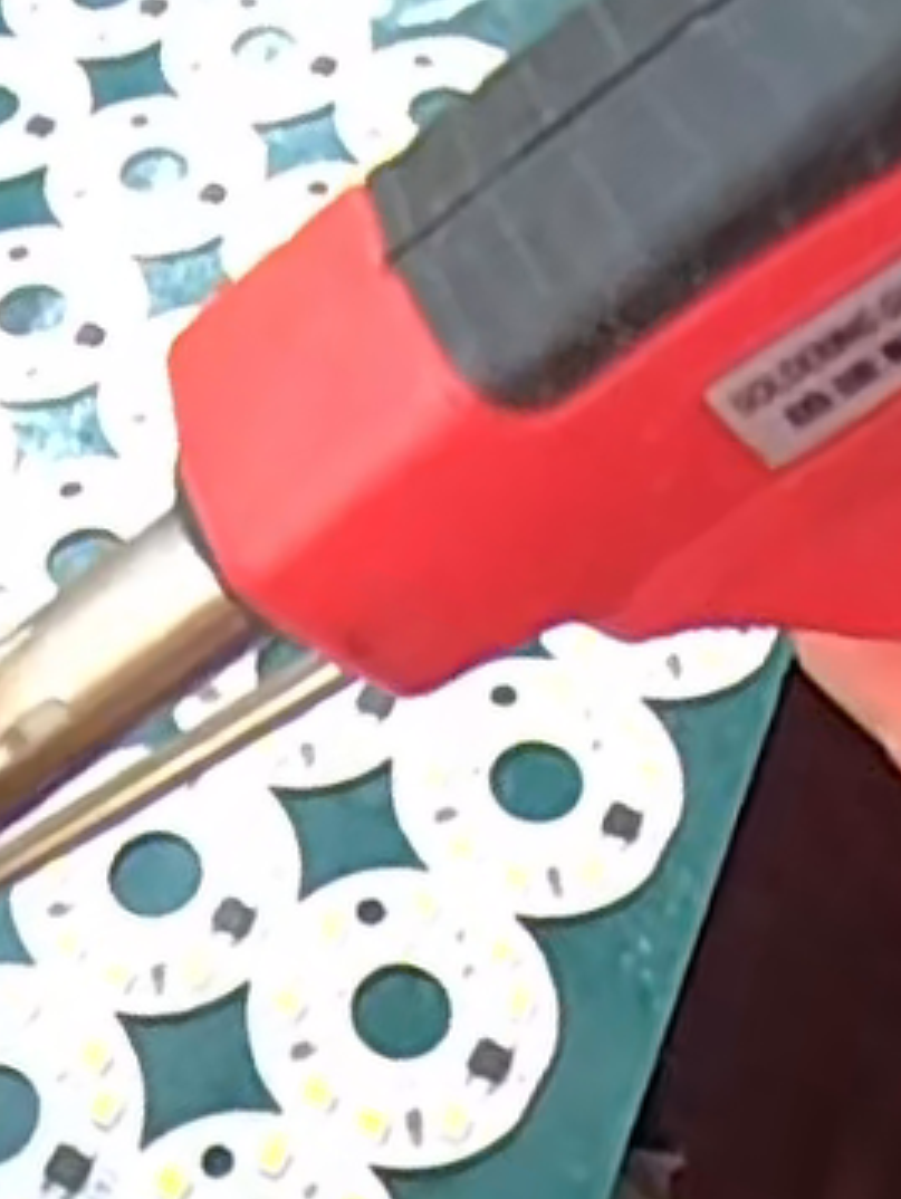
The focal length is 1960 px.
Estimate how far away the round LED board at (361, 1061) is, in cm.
20.2
